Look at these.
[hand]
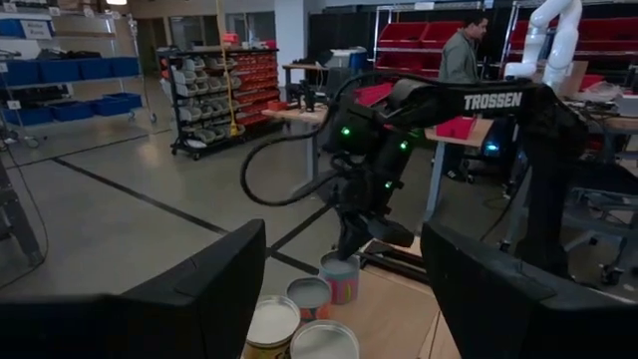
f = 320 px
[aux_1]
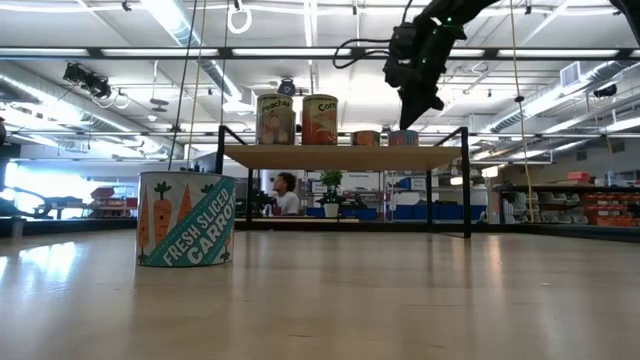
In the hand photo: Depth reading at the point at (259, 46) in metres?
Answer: 4.80 m
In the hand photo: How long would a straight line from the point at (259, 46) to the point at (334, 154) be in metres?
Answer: 4.89 m
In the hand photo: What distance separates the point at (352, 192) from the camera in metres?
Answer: 0.43 m
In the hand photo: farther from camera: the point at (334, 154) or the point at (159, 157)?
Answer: the point at (159, 157)
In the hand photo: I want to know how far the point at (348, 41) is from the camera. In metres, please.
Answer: 5.00 m
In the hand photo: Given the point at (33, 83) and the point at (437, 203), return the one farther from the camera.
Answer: the point at (33, 83)
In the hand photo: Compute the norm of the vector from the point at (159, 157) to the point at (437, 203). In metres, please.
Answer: 3.26 m
